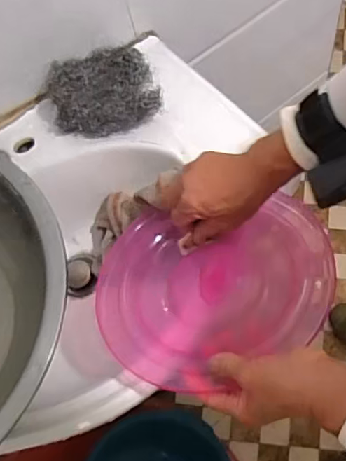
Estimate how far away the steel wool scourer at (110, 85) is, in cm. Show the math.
Opposite edges: (54, 122), (161, 90)
True size: about 14.0 cm
Apparent size = sqrt((161 - 54)^2 + (122 - 90)^2) = 112 px
Focal length: about 500 px
Depth = focal length * true size / apparent size = 500 * 14.0 / 112 = 62.5 cm
